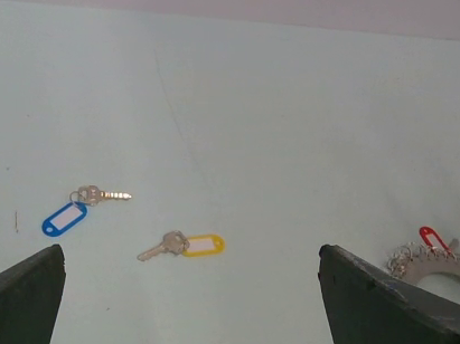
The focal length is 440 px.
<question>quick one: does the yellow tag near 203,245 move right or left to get to the blue tag near 73,213?</question>
<answer>Left</answer>
<question>Could you work out how the key near 175,242 must move to reach the yellow tag near 203,245, in terms of the camera's left/right, up/down and forward/back? Roughly is fine.</question>
<answer>3cm to the right, 0cm down, 1cm forward</answer>
